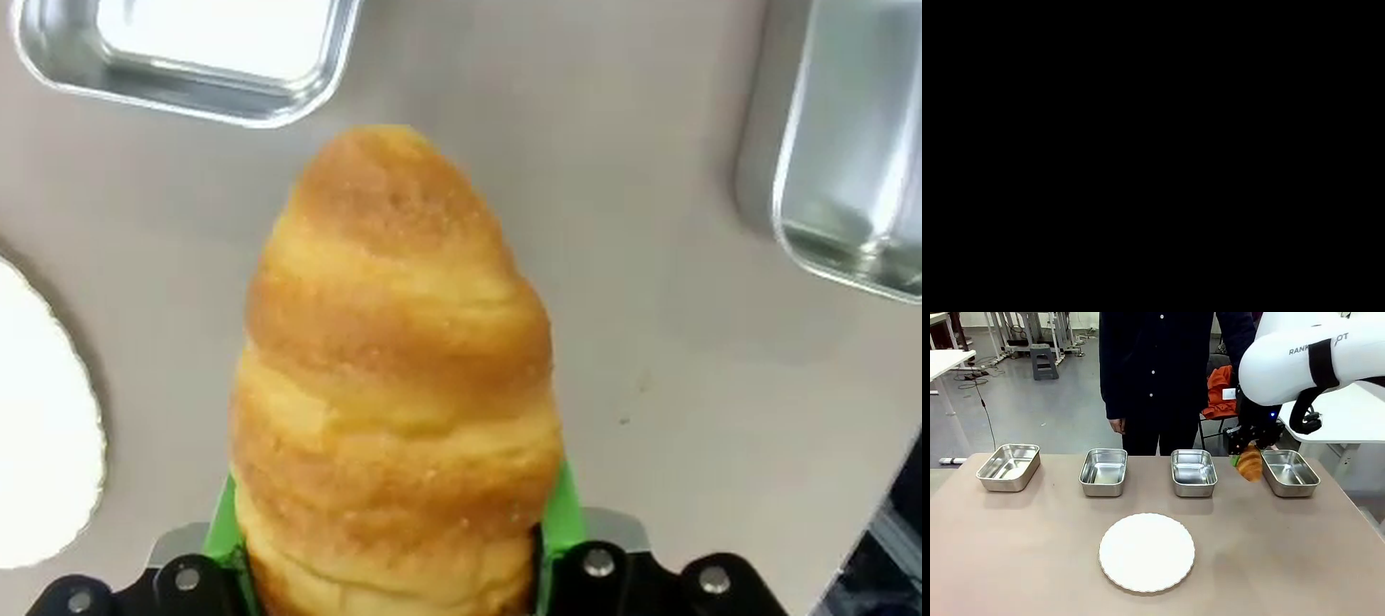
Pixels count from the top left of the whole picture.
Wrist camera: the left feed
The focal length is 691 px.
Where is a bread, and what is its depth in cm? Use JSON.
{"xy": [398, 425], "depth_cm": 9.8}
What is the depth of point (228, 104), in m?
0.256
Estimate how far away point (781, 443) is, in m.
0.342
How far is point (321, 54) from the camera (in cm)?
27.0
